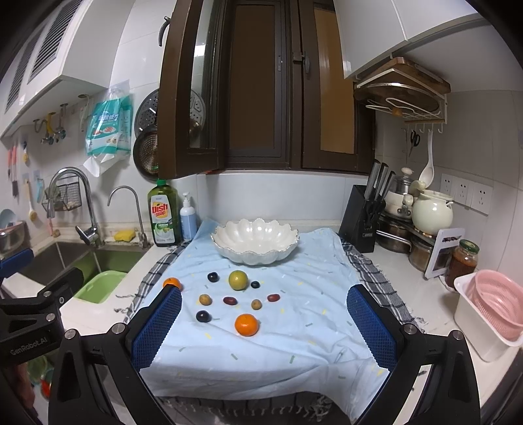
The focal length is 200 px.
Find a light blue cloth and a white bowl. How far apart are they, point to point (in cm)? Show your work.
Light blue cloth: pixel (307, 344), depth ≈ 31.0 cm
White bowl: pixel (255, 242), depth ≈ 71.6 cm
Gap across the image ≈ 18.7 cm
Depth gap = 71.6 − 31.0 = 40.6 cm
Total distance = √(gap across the image² + depth gap²) = √(18.7² + 40.6²) = 44.7 cm
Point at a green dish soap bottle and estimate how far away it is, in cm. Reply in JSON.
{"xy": [162, 198], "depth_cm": 62.3}
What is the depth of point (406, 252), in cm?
63.5
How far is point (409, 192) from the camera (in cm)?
57.2
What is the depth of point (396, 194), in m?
0.625
